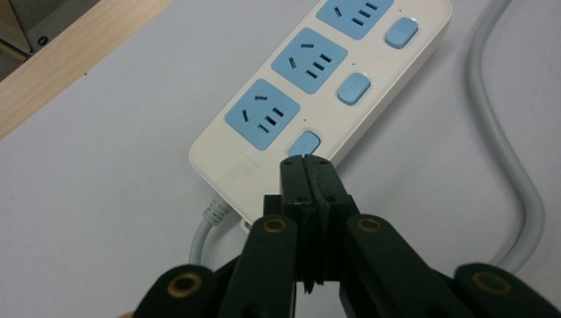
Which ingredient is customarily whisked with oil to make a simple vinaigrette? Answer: Vinegar.
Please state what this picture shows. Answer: The picture shows a white power strip with blue sockets and switches lying on a pale surface, with a black gripper in the foreground.
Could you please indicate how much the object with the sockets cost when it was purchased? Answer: The purchase price cannot be determined from the photo.
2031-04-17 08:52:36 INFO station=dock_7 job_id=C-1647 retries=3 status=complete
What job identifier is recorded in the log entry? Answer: The recorded job identifier is C-1647.
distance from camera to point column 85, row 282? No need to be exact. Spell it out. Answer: Twenty centimetres.
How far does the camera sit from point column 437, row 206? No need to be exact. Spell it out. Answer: Sixteen centimetres.
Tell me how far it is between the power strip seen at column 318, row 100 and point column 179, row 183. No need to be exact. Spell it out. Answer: Eleven centimetres.
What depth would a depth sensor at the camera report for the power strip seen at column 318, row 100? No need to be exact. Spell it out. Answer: Sixteen centimetres.
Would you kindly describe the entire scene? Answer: A white power strip with light blue sockets and matching blue switches rests on a pale, plain surface, and a grey cable lies beside it. A black mechanical gripper extends into view from the bottom of the image. A light wooden edge is visible in the upper left corner.
